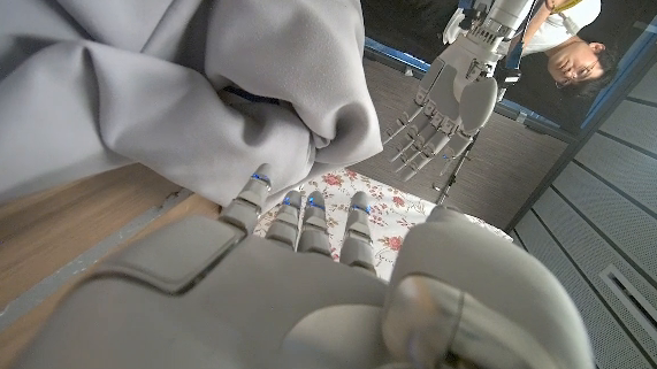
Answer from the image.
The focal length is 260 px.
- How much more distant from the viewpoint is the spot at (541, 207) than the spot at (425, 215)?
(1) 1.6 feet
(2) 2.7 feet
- 2
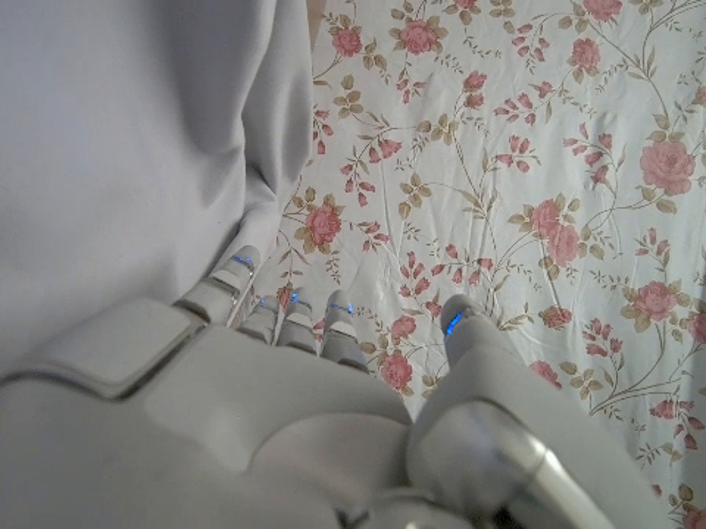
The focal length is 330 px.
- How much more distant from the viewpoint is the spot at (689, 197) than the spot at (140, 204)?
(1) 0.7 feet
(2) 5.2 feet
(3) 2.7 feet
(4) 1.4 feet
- 4
